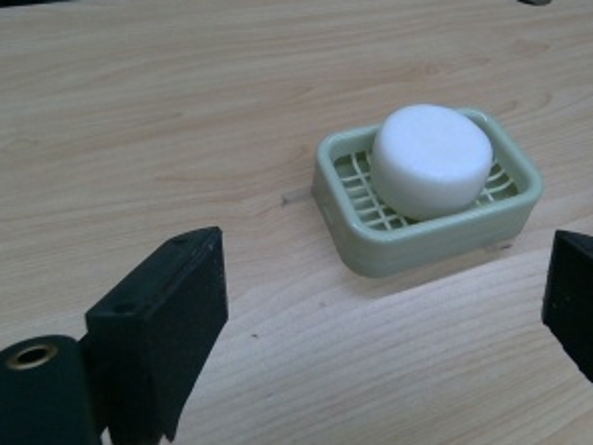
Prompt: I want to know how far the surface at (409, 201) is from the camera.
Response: 227 mm.

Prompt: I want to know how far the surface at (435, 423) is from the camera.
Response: 194 mm.

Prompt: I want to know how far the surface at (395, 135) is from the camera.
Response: 232 mm.

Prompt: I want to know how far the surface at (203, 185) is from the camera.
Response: 280 mm.

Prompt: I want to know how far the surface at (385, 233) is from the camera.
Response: 218 mm.

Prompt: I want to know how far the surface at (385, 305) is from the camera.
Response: 229 mm.

